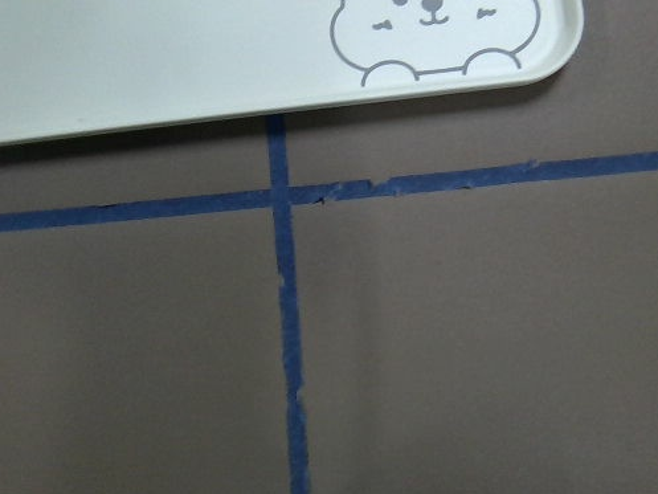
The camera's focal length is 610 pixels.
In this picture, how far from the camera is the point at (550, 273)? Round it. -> 32 centimetres
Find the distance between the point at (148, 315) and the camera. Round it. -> 33 centimetres
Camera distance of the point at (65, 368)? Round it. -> 33 centimetres
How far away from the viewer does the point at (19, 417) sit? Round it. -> 32 centimetres
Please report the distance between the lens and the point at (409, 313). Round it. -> 32 centimetres
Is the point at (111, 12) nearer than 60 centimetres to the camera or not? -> yes
